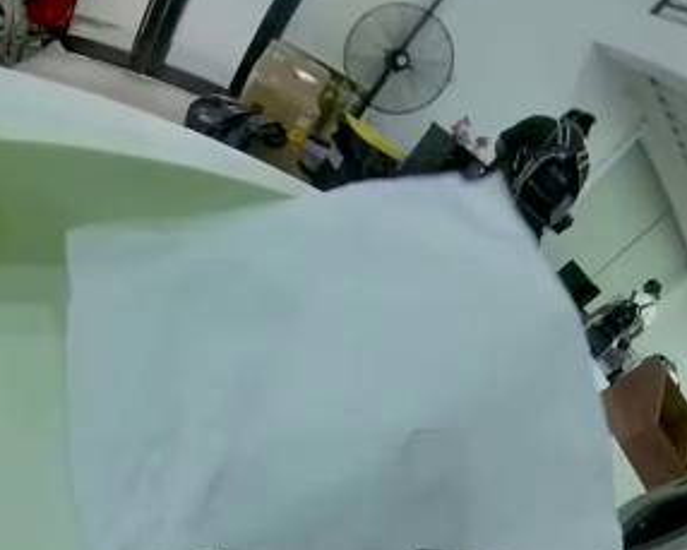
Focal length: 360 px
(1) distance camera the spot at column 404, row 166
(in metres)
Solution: 2.918m
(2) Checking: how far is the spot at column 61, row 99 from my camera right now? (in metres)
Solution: 0.250m
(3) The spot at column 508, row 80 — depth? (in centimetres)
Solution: 290.1cm
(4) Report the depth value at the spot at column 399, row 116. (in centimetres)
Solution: 297.7cm
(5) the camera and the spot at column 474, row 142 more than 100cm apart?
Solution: yes
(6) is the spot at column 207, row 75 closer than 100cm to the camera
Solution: no
